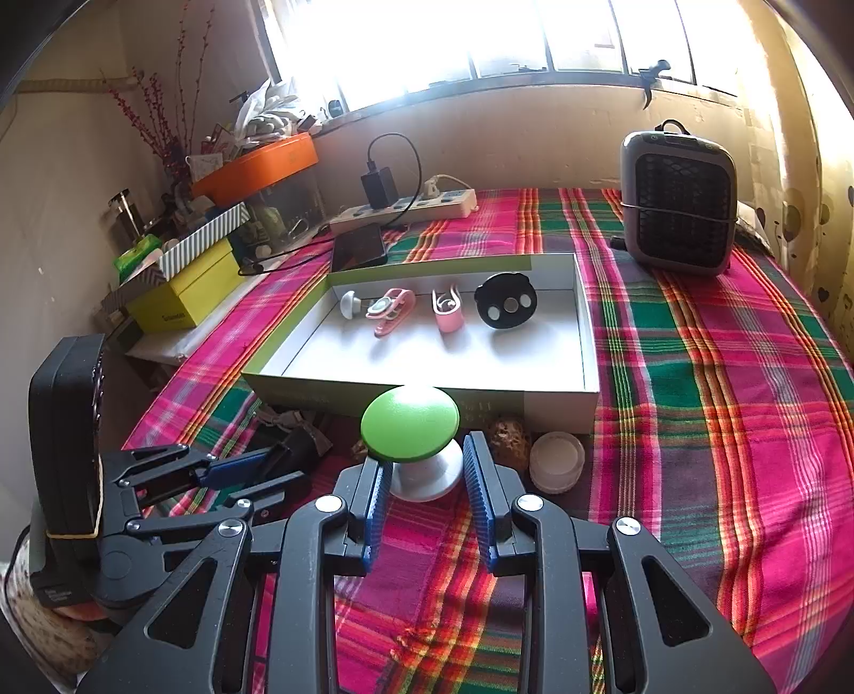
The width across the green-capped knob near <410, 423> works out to 3 cm.
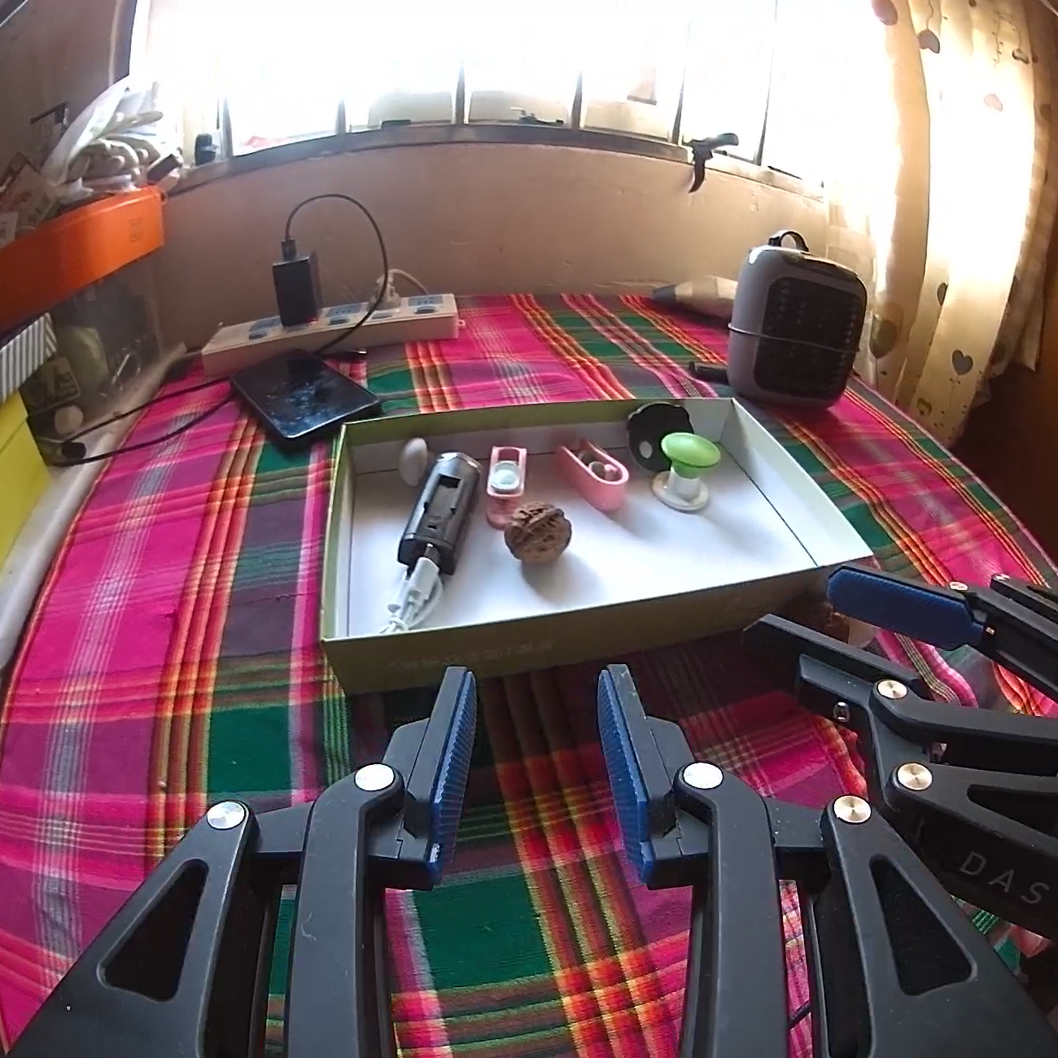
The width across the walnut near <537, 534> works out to 3 cm.
